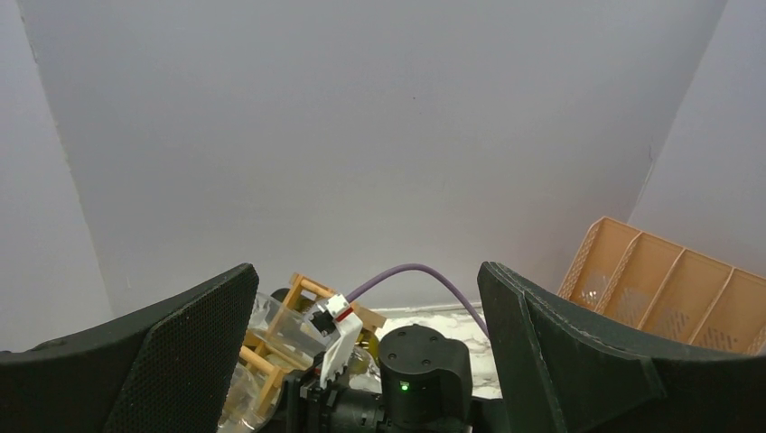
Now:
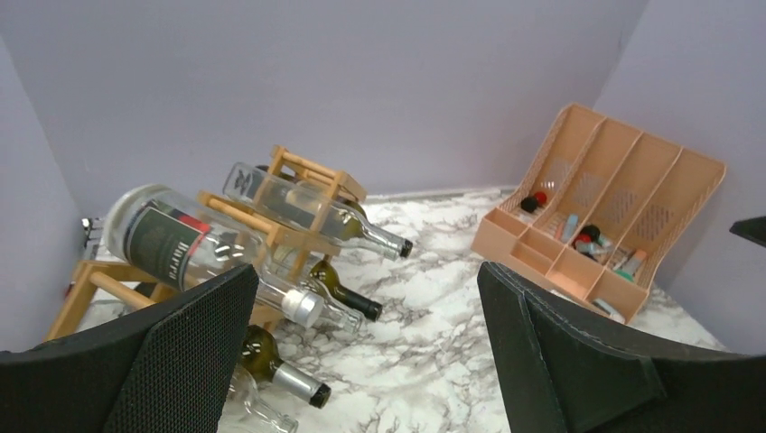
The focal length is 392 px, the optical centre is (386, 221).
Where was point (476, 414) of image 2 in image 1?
out of view
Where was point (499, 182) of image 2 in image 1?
hidden
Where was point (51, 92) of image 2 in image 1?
[107, 220]
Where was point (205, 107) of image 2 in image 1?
[238, 229]
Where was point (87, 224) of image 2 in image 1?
hidden
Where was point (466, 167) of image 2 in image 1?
hidden
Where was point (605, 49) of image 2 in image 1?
[635, 161]
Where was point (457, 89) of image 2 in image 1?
[482, 205]
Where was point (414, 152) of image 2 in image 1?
[440, 265]
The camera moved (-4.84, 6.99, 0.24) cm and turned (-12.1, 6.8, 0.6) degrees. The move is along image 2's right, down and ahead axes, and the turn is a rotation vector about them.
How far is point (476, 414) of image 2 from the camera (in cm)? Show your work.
In image 1: out of view, so can't triangulate
Depth: about 57.0 cm
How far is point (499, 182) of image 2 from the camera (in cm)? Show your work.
In image 1: hidden, so can't triangulate
Depth: about 110.2 cm
